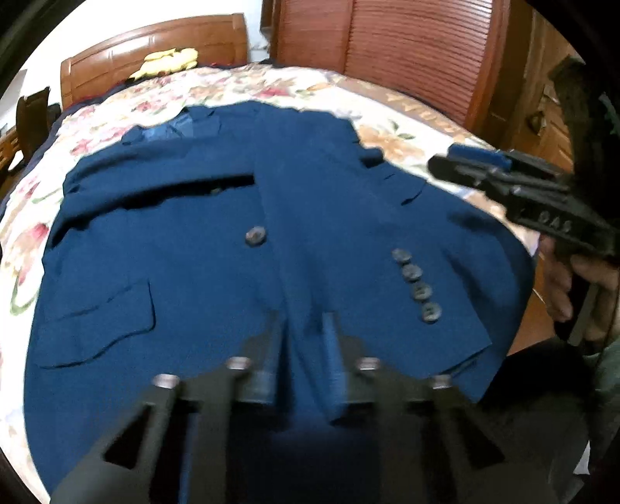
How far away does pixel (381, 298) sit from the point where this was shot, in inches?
5.4 in
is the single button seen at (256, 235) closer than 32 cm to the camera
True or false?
true
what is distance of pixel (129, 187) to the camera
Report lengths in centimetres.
20.3 cm
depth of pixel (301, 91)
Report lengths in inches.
24.1 in
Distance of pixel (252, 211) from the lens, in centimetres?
20.0 cm
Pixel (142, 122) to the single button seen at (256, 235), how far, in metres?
0.608 m
